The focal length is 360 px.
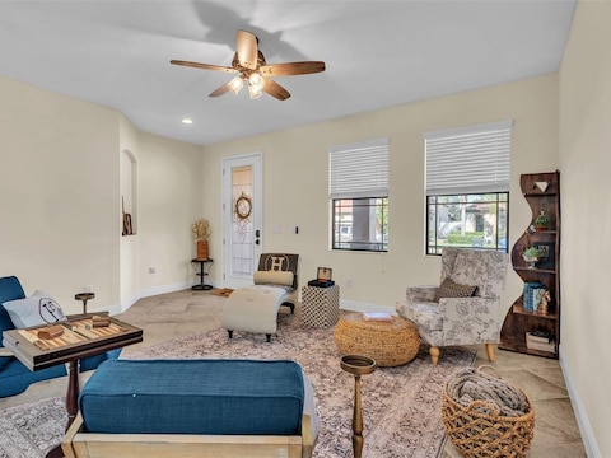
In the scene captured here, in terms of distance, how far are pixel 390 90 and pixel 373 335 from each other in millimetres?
2738

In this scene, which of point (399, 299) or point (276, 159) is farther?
point (276, 159)

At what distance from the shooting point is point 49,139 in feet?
12.9

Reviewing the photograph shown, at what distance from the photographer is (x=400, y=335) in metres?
3.06

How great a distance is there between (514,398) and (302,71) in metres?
2.58

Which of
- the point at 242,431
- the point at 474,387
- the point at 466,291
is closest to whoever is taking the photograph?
the point at 242,431

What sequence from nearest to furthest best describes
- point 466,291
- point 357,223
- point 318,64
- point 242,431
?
point 242,431 → point 318,64 → point 466,291 → point 357,223

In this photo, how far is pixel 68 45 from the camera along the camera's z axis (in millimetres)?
2932

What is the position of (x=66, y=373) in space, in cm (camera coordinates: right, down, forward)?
(-144, 87, 206)

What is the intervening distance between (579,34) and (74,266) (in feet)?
17.1

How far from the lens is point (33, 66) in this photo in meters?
3.31

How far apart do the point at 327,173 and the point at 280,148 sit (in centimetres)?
99

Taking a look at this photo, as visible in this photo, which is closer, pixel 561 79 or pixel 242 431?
pixel 242 431

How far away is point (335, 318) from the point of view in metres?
4.39

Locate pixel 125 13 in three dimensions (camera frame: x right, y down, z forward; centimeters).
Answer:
(-131, -156, 251)

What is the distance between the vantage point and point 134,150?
17.6 ft

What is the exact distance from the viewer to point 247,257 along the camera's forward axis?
6407 mm

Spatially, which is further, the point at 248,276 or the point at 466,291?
the point at 248,276

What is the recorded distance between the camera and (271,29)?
280cm

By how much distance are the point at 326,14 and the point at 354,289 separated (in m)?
3.50

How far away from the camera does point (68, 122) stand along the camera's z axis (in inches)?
161

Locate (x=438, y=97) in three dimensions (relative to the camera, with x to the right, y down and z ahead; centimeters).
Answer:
(156, -157, 447)

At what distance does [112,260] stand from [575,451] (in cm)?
481
